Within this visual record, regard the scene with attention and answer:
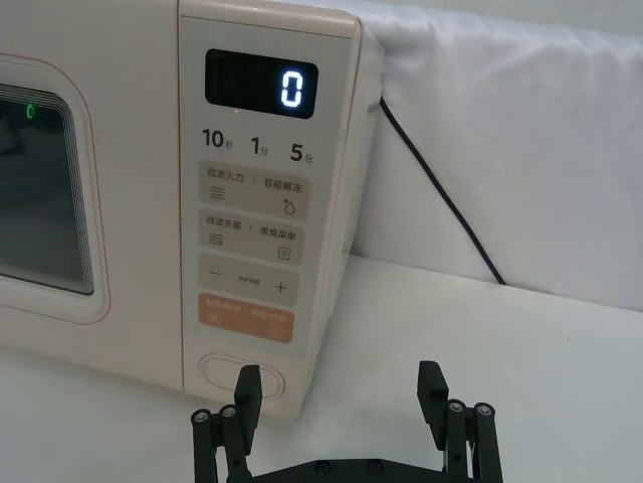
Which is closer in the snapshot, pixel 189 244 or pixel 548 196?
pixel 189 244

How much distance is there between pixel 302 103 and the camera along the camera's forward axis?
18.8 cm

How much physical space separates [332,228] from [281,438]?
15.8 centimetres

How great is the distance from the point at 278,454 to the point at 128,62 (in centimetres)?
25.0

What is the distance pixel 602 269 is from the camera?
1.510 feet

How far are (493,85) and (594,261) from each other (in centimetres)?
23.7

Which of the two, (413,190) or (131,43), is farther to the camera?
(413,190)

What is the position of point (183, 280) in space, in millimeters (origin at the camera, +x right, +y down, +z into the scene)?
(-85, 22, 244)

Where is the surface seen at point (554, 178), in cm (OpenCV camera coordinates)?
(25.7, -7.2, 43.2)

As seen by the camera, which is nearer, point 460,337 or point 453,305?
point 460,337

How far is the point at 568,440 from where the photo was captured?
303 mm

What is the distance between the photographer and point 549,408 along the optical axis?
33.0 cm

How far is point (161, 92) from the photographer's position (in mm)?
198

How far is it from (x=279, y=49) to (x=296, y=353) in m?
0.18

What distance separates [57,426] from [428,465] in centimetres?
25.0

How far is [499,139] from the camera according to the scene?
42.9 centimetres

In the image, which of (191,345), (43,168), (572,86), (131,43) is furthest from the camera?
(572,86)

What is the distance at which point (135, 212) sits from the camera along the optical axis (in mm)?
230

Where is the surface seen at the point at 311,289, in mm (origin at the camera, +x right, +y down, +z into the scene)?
(-5, 26, 232)

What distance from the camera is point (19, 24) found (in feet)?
0.64

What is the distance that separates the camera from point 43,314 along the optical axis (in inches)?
11.04

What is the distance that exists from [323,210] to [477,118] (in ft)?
0.98

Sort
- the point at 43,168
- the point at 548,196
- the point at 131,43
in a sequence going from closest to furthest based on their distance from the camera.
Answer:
the point at 131,43 < the point at 43,168 < the point at 548,196
